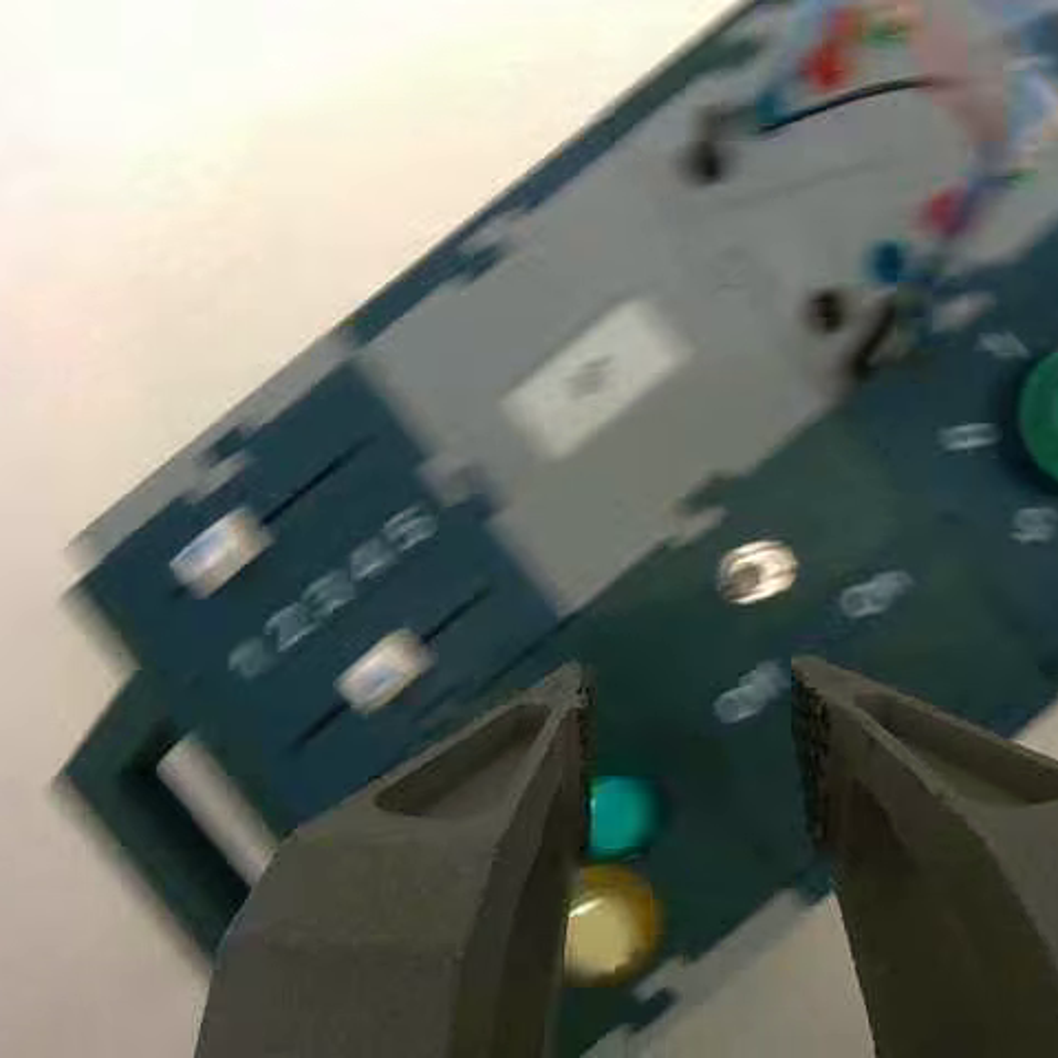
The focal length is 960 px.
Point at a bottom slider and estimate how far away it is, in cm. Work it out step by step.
Pixel: (384, 668)
Opposite edges: (348, 702), (419, 642)
Size in the image = √((419 - 348)² + (702 - 642)²) = 93 px
Real size ≈ 2.6 cm
Distance from the camera = focal length × real size / size in the image = 960 × 2.6 / 93 = 26.8 cm
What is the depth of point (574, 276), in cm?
28.1
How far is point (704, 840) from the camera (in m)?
0.276
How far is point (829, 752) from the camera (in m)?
0.120
